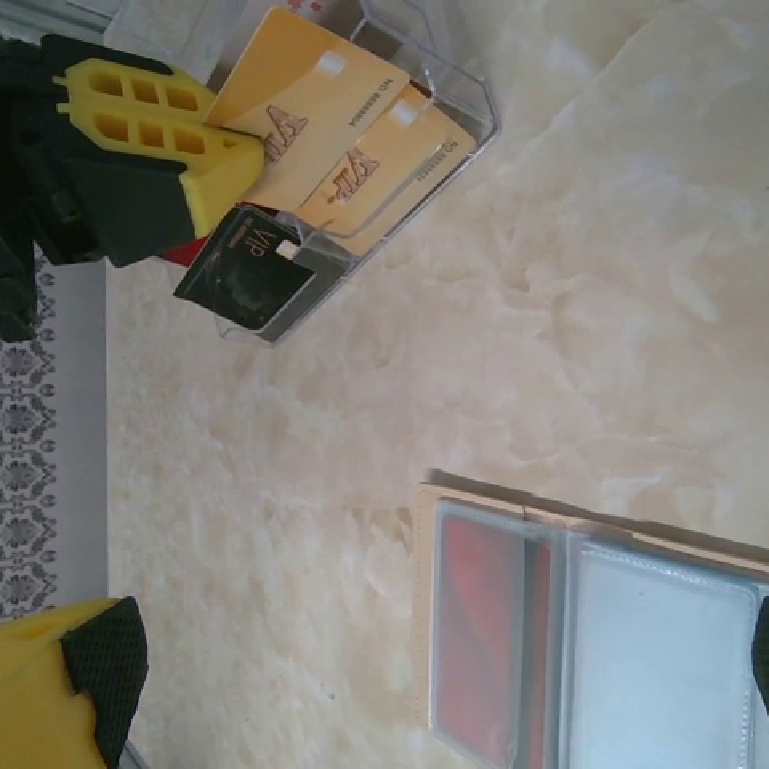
(1) Going 0.047 metres along the direction the fingers point: short of the red card seen at <487, 633> still? Write 1 for yes and 0 for no.
Solution: 1
(2) Going 0.37 metres along the direction the fingers point: short of the orange-yellow credit card seen at <295, 96> still? Write 1 for yes and 0 for no.
Solution: 0
(3) Going 0.3 metres along the direction the fingers point: short of the dark card seen at <247, 273> still? Write 1 for yes and 0 for no.
Solution: 0
(4) Is the orange-yellow credit card seen at <295, 96> higher or lower than the gripper's aim point in the wrist camera, and by what distance?
Solution: Offset is 0.070 metres up.
(5) what in-plane offset gets the end effector aligned with the red card seen at <487, 633> in the wrist cam view
Solution: Jog 0.015 metres to the right and 0.108 metres down.
(6) Please check if the fingers are aligned to the dark card seen at <247, 273> within 0.05 metres. Write 1 for yes and 0 for no.
Solution: 0
